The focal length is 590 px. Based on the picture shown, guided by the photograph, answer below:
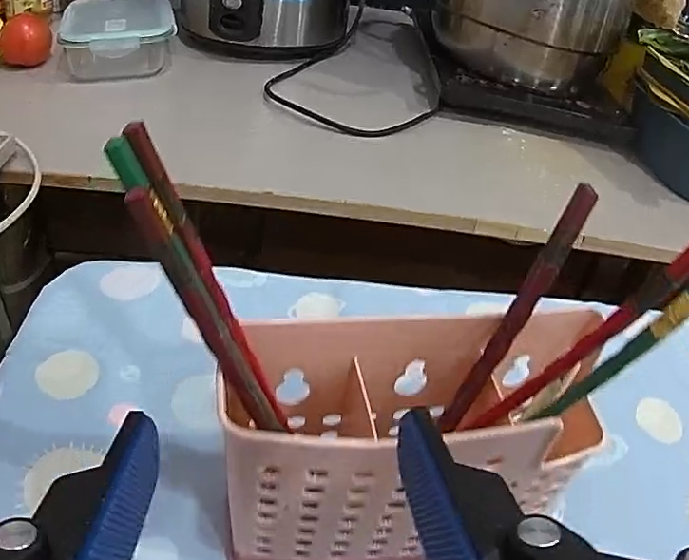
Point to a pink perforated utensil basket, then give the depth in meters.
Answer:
(369,467), 0.220 meters

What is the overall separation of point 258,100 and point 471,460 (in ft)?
1.742

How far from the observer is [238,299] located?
46.4cm

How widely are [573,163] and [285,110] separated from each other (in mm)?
351

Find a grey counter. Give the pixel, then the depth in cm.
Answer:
(226, 125), 60.1 cm

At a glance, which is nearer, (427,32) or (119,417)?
(119,417)

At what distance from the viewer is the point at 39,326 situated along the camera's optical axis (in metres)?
0.412

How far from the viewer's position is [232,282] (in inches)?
18.73

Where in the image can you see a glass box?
[113,35]

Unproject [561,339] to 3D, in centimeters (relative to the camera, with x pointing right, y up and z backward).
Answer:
(11.4, -3.1, -29.1)

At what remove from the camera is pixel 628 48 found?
0.742m

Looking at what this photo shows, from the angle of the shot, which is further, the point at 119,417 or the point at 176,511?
the point at 119,417

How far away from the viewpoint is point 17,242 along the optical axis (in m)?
0.654

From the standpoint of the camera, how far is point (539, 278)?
25.6 centimetres

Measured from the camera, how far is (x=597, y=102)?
71.2 cm

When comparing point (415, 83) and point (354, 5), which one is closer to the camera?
point (415, 83)

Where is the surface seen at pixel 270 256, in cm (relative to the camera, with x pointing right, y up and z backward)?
(-9.0, 2.9, -70.5)

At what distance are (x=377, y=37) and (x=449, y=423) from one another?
0.778m

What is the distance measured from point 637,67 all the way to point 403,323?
664 millimetres

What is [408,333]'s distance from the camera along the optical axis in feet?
0.880
